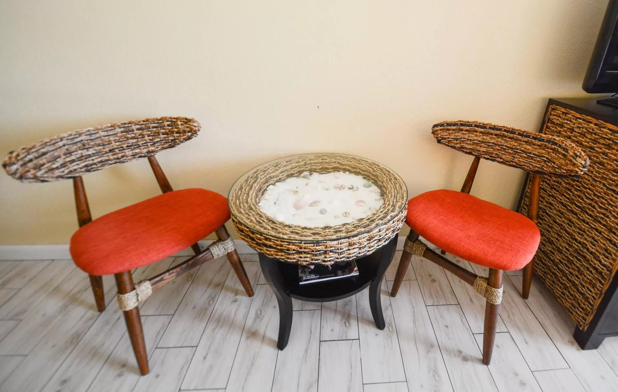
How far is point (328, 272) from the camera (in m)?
1.320
